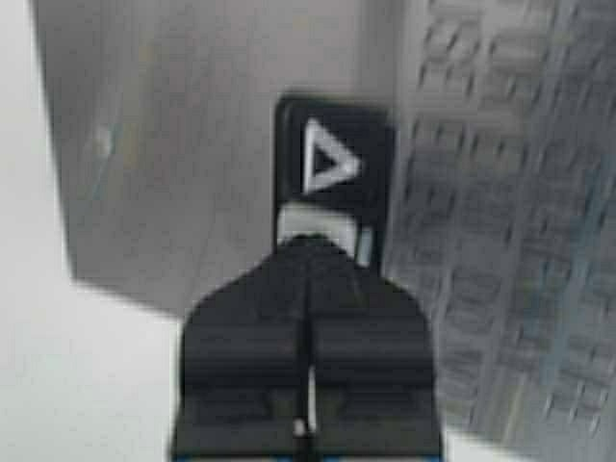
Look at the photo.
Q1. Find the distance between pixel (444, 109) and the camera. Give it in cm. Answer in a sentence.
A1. I'd say 14.0 centimetres.

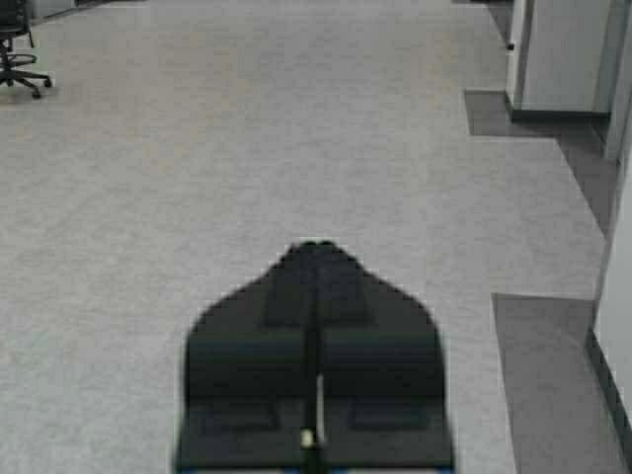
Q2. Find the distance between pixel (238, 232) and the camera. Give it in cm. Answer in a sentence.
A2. I'd say 275.7 centimetres.

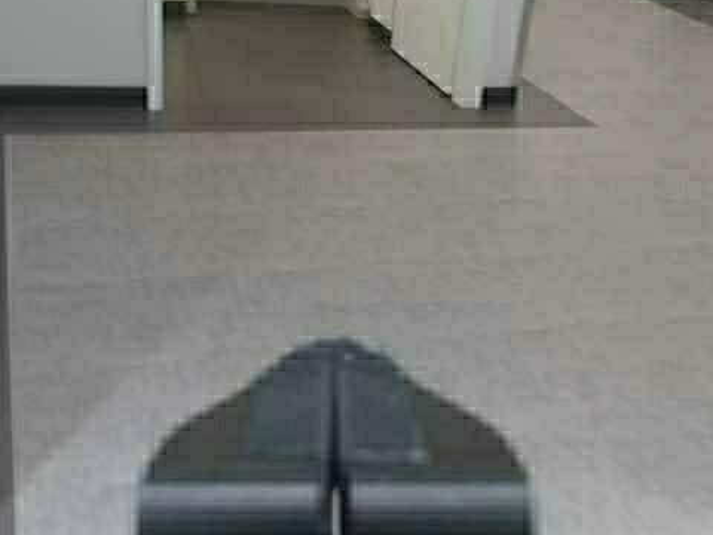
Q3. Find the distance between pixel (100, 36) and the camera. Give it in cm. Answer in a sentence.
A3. I'd say 372.7 centimetres.

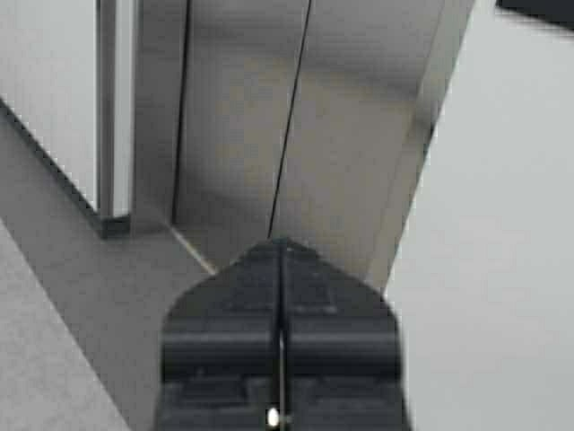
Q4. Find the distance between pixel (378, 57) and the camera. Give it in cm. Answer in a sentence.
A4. I'd say 130.2 centimetres.

